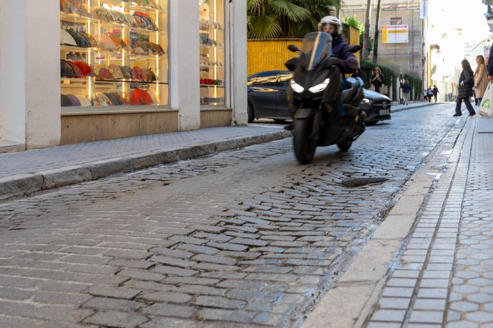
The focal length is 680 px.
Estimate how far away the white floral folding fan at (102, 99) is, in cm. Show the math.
Endpoints: (94, 103), (112, 103)
Physical span ≈ 33.3 cm
Apparent span = 112 - 94 = 18 px
Distance = focal length × physical span / apparent span = 680 × 33.3 / 18 = 1258.0 cm
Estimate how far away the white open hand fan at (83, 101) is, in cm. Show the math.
Endpoints: (76, 95), (91, 105)
Physical span ≈ 31.6 cm
Apparent span = √((91 - 76)² + (105 - 95)²) = 18 px
Distance = focal length × physical span / apparent span = 680 × 31.6 / 18 = 1193.8 cm
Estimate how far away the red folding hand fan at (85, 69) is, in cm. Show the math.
Endpoints: (73, 62), (95, 74)
Physical span ≈ 43.3 cm
Apparent span = √((95 - 73)² + (74 - 62)²) = 25 px
Distance = focal length × physical span / apparent span = 680 × 43.3 / 25 = 1177.8 cm
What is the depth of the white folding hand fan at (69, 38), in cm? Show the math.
Endpoints: (63, 29), (63, 44)
Physical span ≈ 25.4 cm
Apparent span = 44 - 29 = 15 px
Distance = focal length × physical span / apparent span = 680 × 25.4 / 15 = 1151.5 cm
